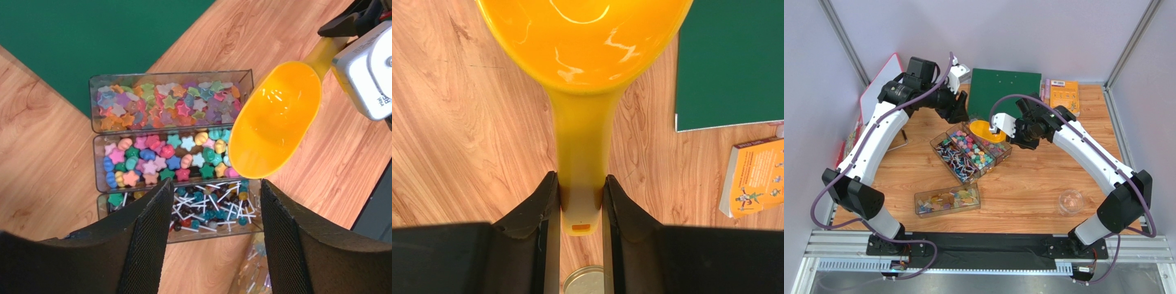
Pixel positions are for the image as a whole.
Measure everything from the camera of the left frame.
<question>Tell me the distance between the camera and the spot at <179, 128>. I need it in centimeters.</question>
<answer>40.6 cm</answer>
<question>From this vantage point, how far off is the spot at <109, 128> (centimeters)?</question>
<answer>40.5 cm</answer>
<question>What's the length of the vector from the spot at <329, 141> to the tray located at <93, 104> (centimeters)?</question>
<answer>39.4 cm</answer>
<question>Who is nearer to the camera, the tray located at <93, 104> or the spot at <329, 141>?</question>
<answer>the tray located at <93, 104></answer>
